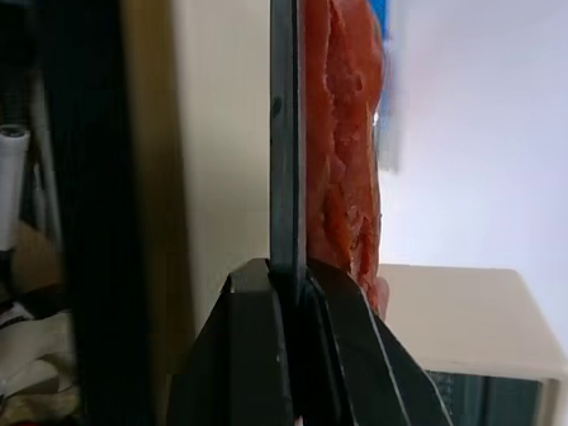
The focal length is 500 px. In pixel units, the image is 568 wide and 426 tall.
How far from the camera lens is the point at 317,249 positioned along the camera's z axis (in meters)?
0.098

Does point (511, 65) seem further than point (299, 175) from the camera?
Yes

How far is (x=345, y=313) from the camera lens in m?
0.072

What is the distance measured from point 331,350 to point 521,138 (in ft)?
2.880

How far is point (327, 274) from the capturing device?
0.082m

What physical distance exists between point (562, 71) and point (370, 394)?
0.905 meters

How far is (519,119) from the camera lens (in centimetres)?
84.6

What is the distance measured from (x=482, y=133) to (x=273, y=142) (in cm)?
85.6

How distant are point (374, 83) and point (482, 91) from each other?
835 millimetres

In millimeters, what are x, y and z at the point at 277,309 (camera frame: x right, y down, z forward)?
(-1, 14, 71)

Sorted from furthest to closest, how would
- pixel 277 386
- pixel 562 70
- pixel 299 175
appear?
1. pixel 562 70
2. pixel 299 175
3. pixel 277 386

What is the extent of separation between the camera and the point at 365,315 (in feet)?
0.237

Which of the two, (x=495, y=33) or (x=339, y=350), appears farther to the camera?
(x=495, y=33)

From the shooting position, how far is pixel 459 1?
0.852 meters

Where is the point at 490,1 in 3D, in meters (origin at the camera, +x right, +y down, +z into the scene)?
(0.332, -0.342, 0.846)

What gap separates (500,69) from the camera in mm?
851

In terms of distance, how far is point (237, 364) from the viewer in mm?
63

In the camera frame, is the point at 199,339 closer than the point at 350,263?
Yes

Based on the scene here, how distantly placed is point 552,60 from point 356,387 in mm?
908

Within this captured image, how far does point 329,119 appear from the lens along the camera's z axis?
9.8cm

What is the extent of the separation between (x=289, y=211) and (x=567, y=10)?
911mm

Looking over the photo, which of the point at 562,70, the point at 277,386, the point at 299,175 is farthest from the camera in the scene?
the point at 562,70

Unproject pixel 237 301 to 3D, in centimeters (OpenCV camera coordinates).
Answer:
(-0.7, 1.3, 7.3)
